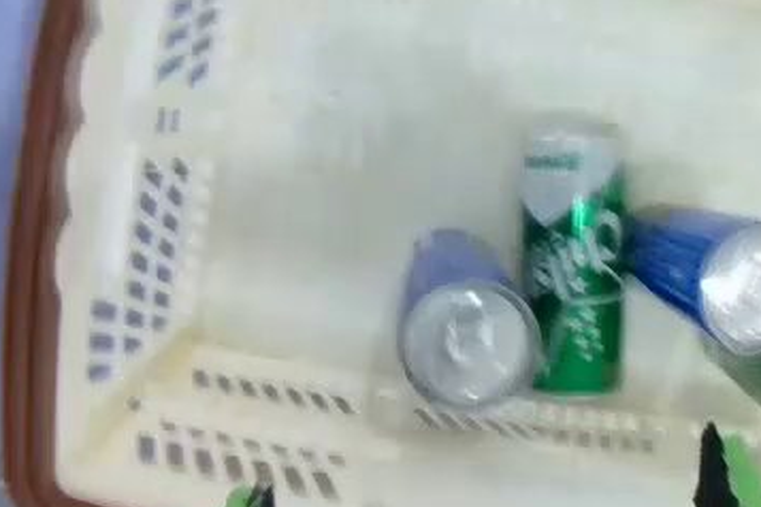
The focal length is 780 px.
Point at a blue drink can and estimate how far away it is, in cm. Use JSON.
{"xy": [467, 324], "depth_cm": 27.0}
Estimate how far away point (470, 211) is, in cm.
40.2
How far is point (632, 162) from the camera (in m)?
0.404
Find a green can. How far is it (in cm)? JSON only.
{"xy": [576, 171], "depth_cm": 35.4}
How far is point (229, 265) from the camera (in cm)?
39.5
